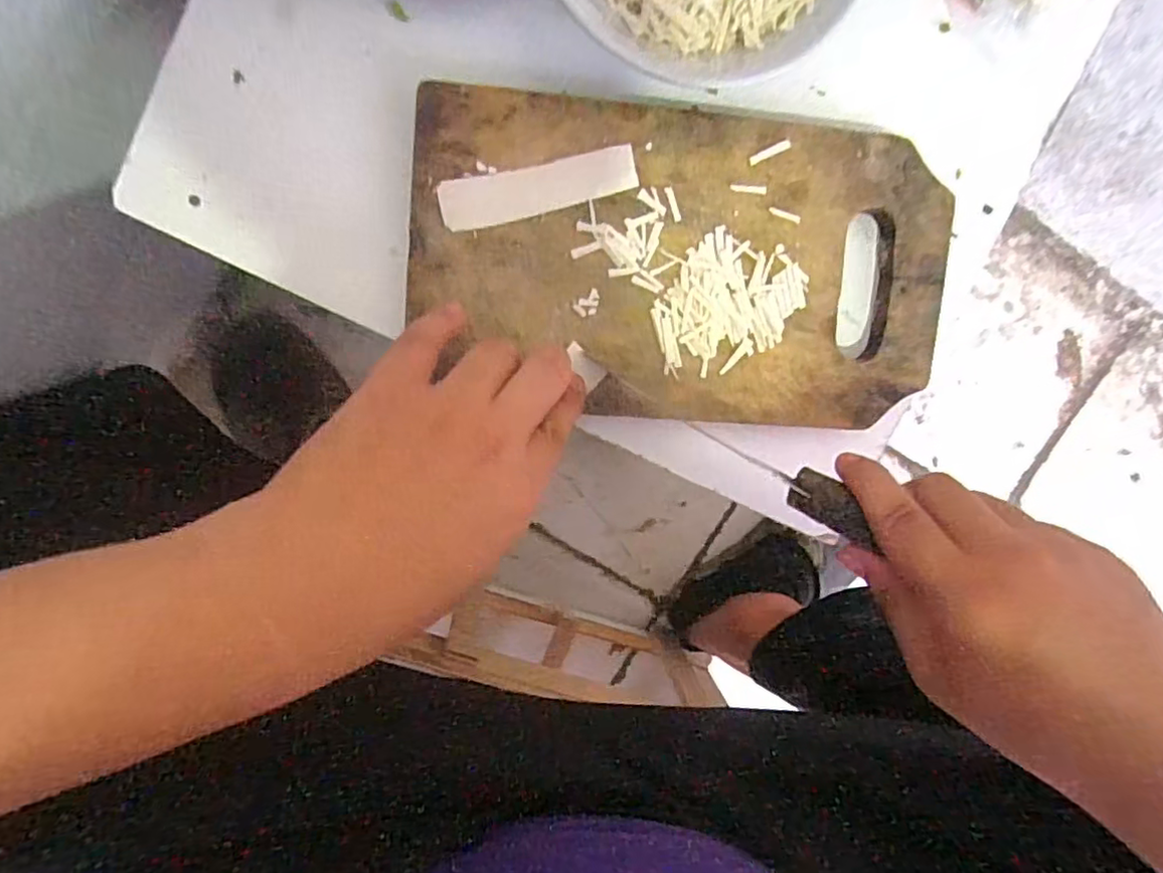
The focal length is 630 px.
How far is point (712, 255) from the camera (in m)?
0.320
